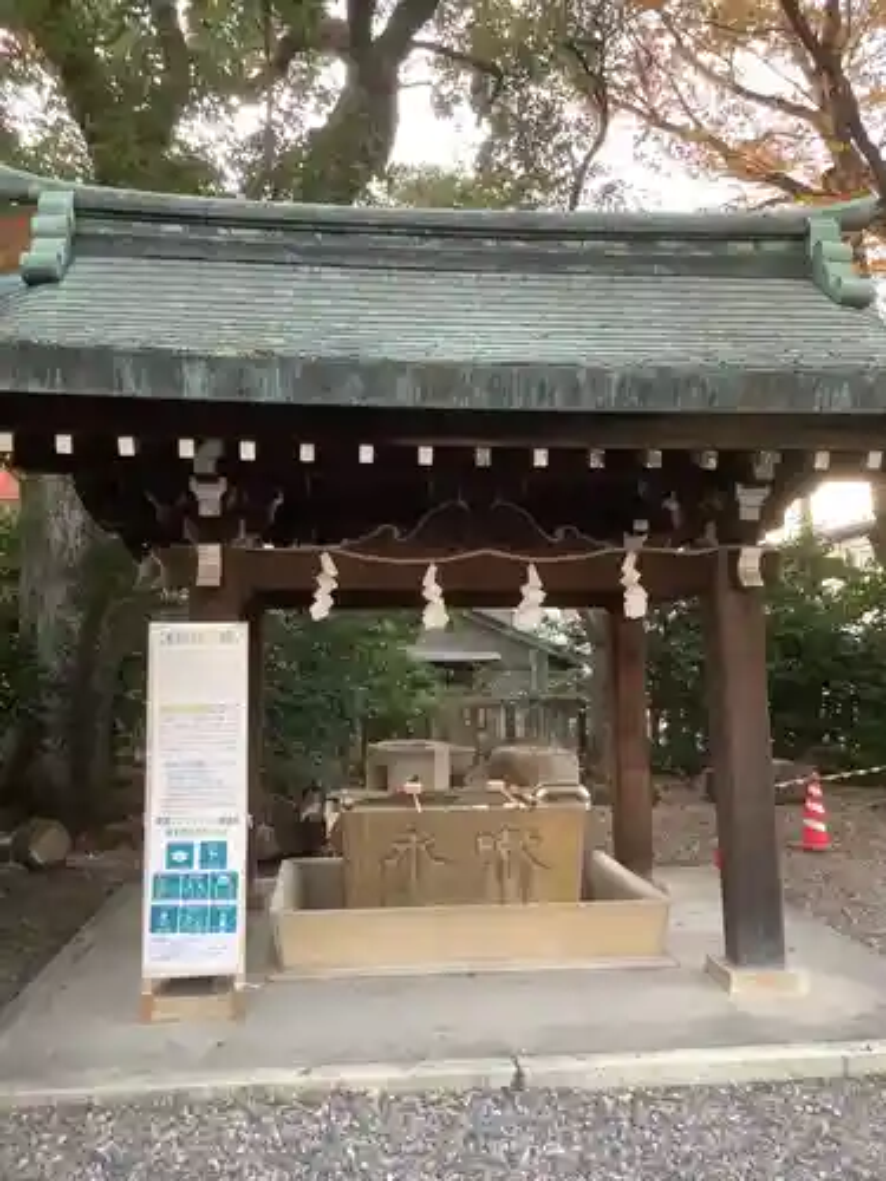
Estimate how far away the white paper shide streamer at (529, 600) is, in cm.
538.7
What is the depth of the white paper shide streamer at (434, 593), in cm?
528.5
